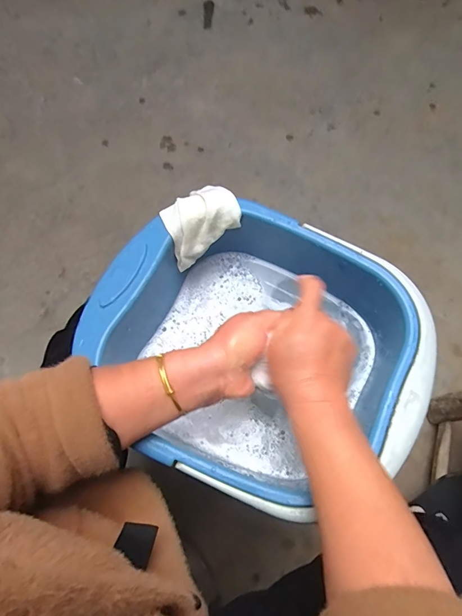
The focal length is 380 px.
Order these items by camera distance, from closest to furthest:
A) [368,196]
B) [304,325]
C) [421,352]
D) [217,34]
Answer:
[304,325] < [421,352] < [368,196] < [217,34]

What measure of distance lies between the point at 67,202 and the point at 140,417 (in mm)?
926

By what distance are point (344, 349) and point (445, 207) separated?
2.832 ft

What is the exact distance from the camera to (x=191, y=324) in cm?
53.0

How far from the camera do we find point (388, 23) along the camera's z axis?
1378 mm

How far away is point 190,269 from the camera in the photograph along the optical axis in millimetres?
557

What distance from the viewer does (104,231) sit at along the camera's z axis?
104.3cm

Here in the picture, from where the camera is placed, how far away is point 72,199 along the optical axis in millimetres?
1091

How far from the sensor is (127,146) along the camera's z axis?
116.9cm

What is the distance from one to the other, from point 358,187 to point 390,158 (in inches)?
5.73

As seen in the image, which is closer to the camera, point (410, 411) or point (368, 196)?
point (410, 411)

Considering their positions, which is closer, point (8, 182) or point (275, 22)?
point (8, 182)

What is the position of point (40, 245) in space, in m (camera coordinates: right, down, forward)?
(-0.517, -0.170, 1.026)

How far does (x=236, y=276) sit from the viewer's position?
55.4 centimetres

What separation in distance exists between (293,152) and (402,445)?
974 millimetres

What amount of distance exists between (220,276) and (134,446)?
268mm

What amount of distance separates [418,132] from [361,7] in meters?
0.687

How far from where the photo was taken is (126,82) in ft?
4.266

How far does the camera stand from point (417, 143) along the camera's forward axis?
3.688 ft

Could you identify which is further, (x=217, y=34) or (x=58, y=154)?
(x=217, y=34)

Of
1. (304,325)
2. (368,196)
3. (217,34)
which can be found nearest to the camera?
(304,325)

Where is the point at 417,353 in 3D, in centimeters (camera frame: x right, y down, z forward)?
(19.3, 4.7, 39.2)

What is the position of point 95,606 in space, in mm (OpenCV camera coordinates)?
(-60, 132, 167)
